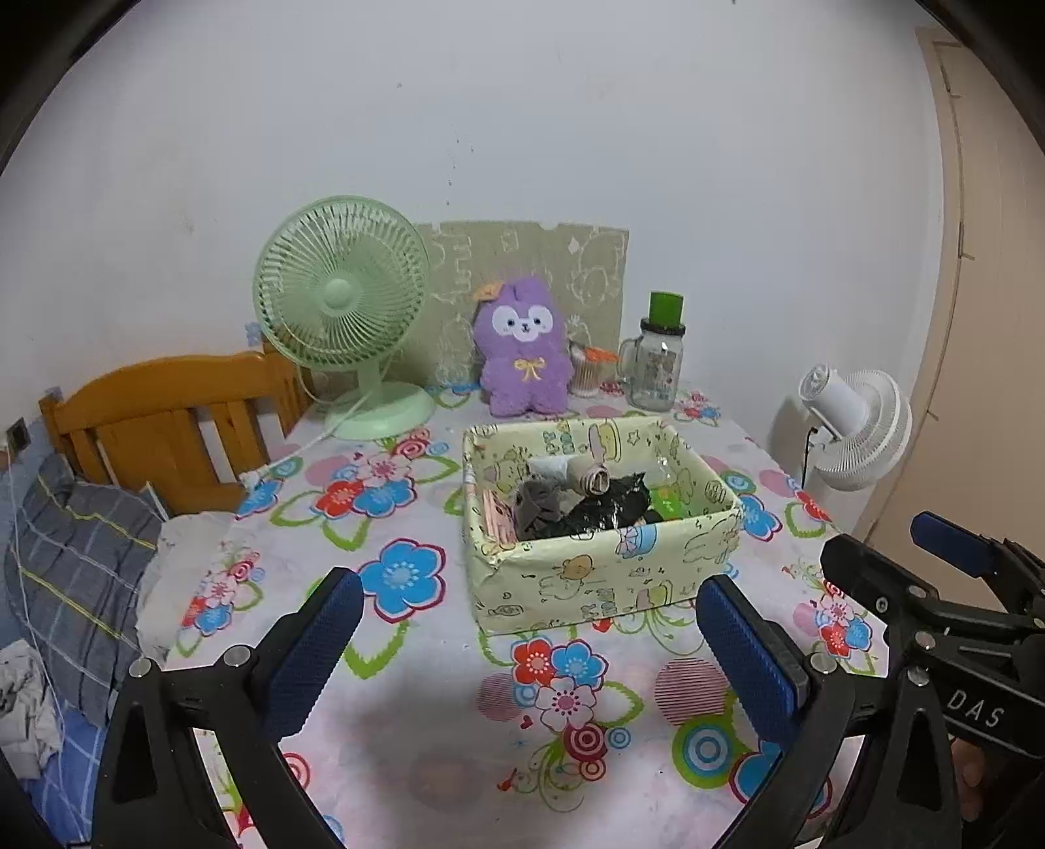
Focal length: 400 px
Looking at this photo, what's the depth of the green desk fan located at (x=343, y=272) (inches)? 14.6 inches
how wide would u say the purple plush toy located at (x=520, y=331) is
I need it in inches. 4.9 inches
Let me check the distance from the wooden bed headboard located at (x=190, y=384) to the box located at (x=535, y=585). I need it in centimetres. 76.2 centimetres
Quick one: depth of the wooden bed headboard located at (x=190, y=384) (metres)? 0.564 metres
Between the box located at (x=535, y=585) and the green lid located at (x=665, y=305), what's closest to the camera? the box
